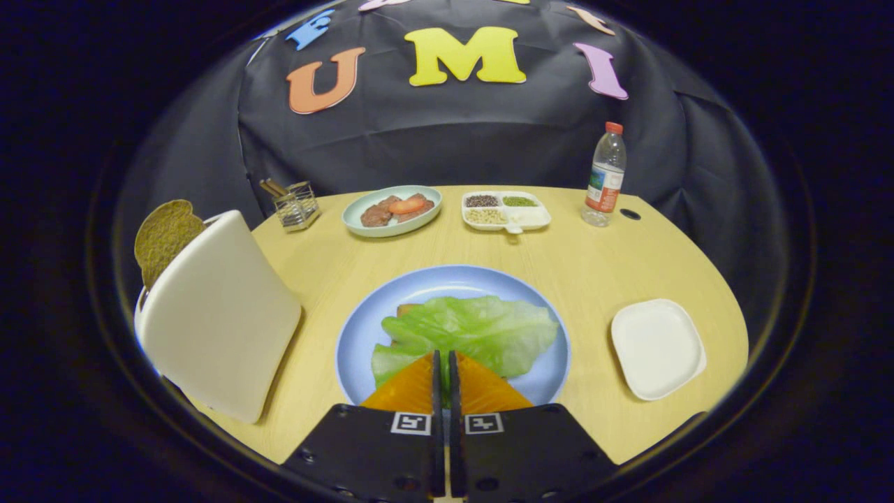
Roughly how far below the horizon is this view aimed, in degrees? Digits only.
36
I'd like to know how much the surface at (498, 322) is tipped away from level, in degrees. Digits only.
3
